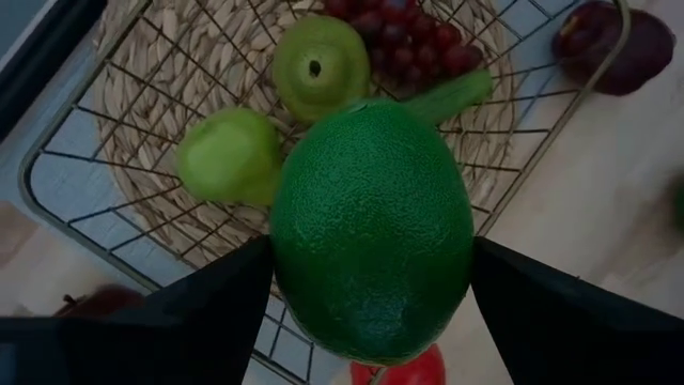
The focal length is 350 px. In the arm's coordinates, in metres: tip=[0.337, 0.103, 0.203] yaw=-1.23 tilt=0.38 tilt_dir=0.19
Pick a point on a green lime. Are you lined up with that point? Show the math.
Green lime: at (371, 229)
Spot straight below the gripper: (376, 256)
Gap right in the image ≈ -0.004 m
Gap up in the image ≈ 0.010 m
Image right, in the arm's axes = (cos(yaw), sin(yaw)) = (cos(-1.23), sin(-1.23)) = (0.334, -0.942)
Image up, in the arm's axes = (-sin(yaw), cos(yaw)) = (0.942, 0.334)
Move = gap right × image right + gap up × image up = -0.004 × (0.334, -0.942) + 0.010 × (0.942, 0.334) = (0.008, 0.007) m
Target = tip + move = (0.337, 0.103) + (0.008, 0.007) = (0.345, 0.110) m
Distance to move = √(0.008² + 0.007²) = 0.011 m
Lined up (within 0.02 m)? 0.011 < 0.02, so yes
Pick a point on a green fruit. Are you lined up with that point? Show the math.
Green fruit: at (227, 155)
Spot straight below the gripper: (376, 256)
Gap right in the image ≈ -0.083 m
Gap up in the image ≈ 0.050 m
Image right, in the arm's axes = (cos(yaw), sin(yaw)) = (cos(-1.23), sin(-1.23)) = (0.334, -0.942)
Image up, in the arm's axes = (-sin(yaw), cos(yaw)) = (0.942, 0.334)
Move = gap right × image right + gap up × image up = -0.083 × (0.334, -0.942) + 0.050 × (0.942, 0.334) = (0.019, 0.095) m
Target = tip + move = (0.337, 0.103) + (0.019, 0.095) = (0.356, 0.198) m
Distance to move = √(0.019² + 0.095²) = 0.097 m
Lined up (within 0.02 m)? 0.097 ≥ 0.02, so no
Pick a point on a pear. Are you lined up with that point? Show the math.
Pear: at (319, 64)
Spot straight below the gripper: (376, 256)
Gap right in the image ≈ -0.019 m
Gap up in the image ≈ 0.102 m
Image right, in the arm's axes = (cos(yaw), sin(yaw)) = (cos(-1.23), sin(-1.23)) = (0.334, -0.942)
Image up, in the arm's axes = (-sin(yaw), cos(yaw)) = (0.942, 0.334)
Move = gap right × image right + gap up × image up = -0.019 × (0.334, -0.942) + 0.102 × (0.942, 0.334) = (0.090, 0.052) m
Target = tip + move = (0.337, 0.103) + (0.090, 0.052) = (0.427, 0.155) m
Distance to move = √(0.090² + 0.052²) = 0.104 m
Lined up (within 0.02 m)? 0.104 ≥ 0.02, so no
